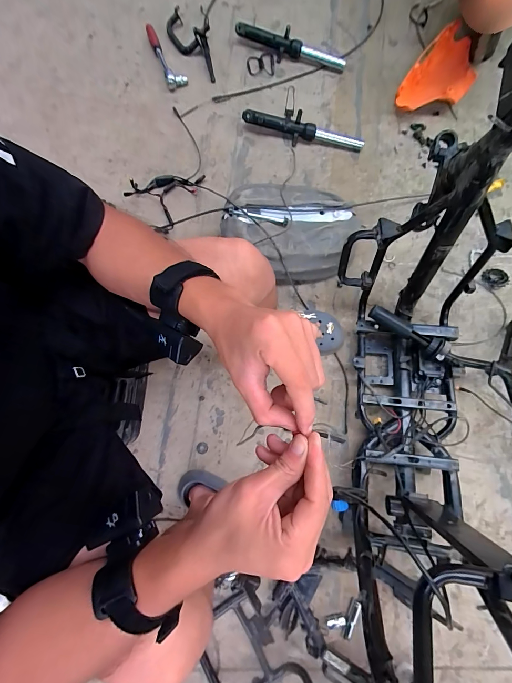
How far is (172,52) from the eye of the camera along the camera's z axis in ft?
2.945

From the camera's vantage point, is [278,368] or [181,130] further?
[181,130]

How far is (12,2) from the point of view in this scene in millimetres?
880

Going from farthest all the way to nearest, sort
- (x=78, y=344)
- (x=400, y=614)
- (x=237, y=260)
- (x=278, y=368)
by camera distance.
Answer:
(x=400, y=614)
(x=78, y=344)
(x=237, y=260)
(x=278, y=368)

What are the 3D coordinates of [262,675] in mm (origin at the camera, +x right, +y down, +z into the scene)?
(13, 702, 651)

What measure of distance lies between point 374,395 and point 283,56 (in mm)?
942

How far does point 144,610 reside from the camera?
0.233m

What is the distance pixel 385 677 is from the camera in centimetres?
39.8

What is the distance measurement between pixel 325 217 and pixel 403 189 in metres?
0.270

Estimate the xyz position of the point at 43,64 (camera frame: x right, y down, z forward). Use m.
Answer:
(-0.624, -0.811, 0.909)

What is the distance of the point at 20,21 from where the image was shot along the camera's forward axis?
0.903 metres

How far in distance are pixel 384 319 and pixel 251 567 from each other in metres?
0.609

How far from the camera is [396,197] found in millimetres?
823

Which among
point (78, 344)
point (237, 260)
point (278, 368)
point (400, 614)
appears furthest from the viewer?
point (400, 614)

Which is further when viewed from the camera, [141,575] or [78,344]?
[78,344]

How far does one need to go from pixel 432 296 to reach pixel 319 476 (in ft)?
2.534

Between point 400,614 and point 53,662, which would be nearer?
point 53,662

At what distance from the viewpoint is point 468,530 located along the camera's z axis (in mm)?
464

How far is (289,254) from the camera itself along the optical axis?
75.8 centimetres

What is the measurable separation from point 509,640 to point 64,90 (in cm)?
156.1

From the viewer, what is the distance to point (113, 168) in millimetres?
848

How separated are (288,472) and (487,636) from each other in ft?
2.766

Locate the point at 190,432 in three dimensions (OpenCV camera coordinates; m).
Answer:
(-0.160, 0.222, 0.756)
